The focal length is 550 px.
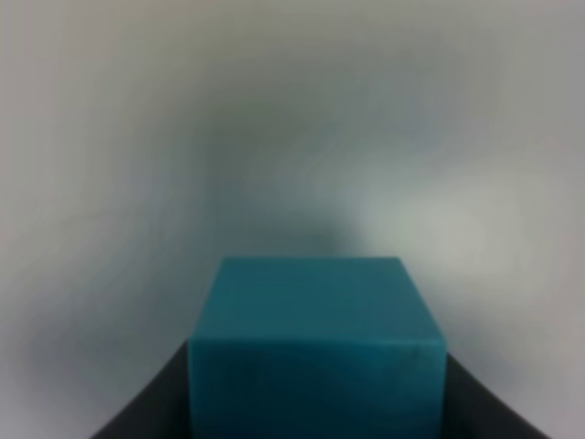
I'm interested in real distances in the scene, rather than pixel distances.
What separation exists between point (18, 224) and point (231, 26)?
101 millimetres

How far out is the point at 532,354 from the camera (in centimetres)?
18.4

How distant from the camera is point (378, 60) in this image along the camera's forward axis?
17.6 cm

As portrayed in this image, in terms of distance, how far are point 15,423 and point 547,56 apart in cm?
22.3

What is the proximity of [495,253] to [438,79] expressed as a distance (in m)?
0.059

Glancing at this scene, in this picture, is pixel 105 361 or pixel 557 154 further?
pixel 105 361

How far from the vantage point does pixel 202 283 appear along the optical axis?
0.630 ft

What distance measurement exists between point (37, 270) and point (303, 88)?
4.43 inches

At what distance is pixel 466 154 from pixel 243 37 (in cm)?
8.0

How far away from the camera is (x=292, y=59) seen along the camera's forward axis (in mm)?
179

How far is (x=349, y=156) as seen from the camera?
7.13 inches

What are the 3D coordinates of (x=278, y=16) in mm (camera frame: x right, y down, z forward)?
(-4, -64, 178)

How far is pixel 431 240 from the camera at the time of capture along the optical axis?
0.182m

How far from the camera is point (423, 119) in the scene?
0.177 meters

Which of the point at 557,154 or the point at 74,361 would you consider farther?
the point at 74,361

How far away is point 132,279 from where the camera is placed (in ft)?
0.639

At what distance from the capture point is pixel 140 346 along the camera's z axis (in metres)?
0.198

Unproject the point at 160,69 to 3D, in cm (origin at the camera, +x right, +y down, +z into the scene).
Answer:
(-4.3, -4.8, 18.4)

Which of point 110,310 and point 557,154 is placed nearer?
point 557,154

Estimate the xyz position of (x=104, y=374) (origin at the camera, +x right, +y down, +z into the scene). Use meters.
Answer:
(-0.067, 0.057, 0.201)

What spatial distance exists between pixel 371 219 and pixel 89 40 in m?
0.110
